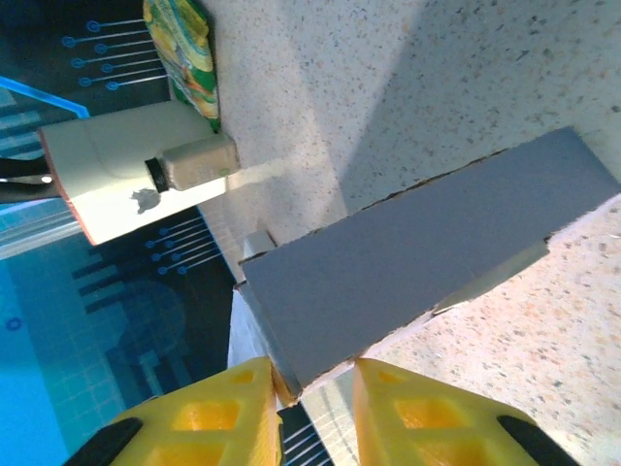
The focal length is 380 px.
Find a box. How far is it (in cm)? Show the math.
Location: (427, 263)
Edges: (404, 192), (462, 300)
Size in pixels = √((462 − 404)² + (300 − 192)²) = 123 px
Physical size ≈ 3.2 cm
Depth = focal length × physical size / size in pixels = 380 × 3.2 / 123 = 9.9 cm
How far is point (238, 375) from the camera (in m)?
0.080
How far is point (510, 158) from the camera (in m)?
0.120
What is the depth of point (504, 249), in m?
0.103
